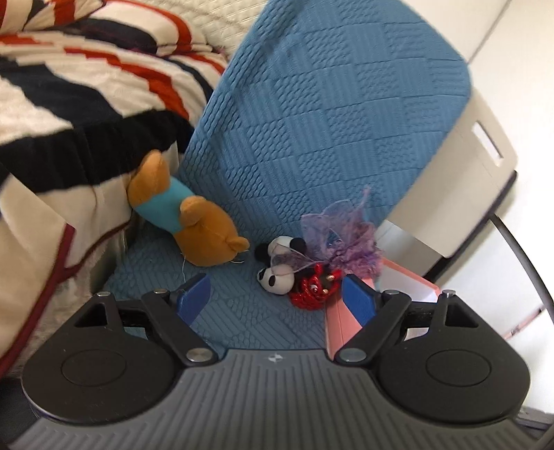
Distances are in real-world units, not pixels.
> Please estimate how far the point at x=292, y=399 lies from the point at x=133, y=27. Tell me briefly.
Close to 86.1cm.
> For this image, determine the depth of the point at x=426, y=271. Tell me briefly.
Looks like 68.7cm.
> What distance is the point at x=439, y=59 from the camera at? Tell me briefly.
29.9cm.
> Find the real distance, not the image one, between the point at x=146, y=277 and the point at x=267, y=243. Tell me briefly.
My estimate is 24.0cm.
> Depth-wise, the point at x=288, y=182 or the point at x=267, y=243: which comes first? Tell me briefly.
The closer one is the point at x=288, y=182.
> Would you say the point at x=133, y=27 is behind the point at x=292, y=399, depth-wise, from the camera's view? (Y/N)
Y
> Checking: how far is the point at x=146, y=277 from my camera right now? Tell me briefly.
The camera is 36.1cm from the point at x=146, y=277.
